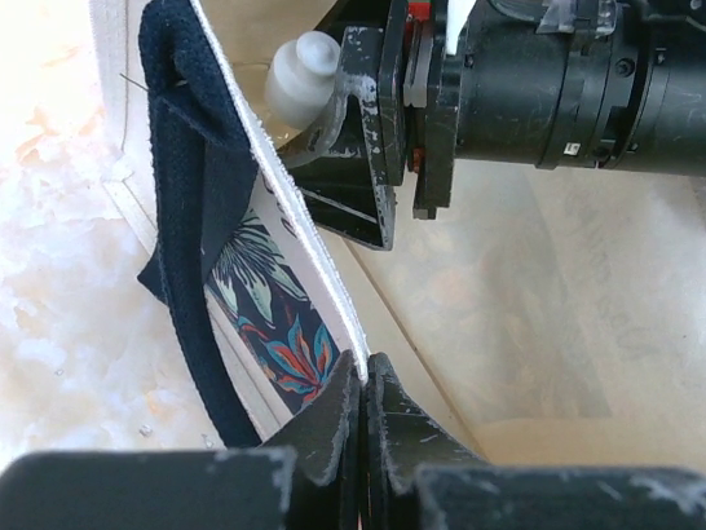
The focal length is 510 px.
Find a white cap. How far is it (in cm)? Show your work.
Position in the image: (303, 66)
Opposite edges: (286, 123), (317, 31)
Apparent size = sqrt((317 - 286)**2 + (123 - 31)**2) = 97 px
True size ~ 3.4 cm
Distance from the camera = focal length * true size / apparent size = 510 * 3.4 / 97 = 17.9 cm
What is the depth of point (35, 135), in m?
0.321
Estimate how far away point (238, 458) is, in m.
0.035
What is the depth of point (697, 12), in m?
0.139
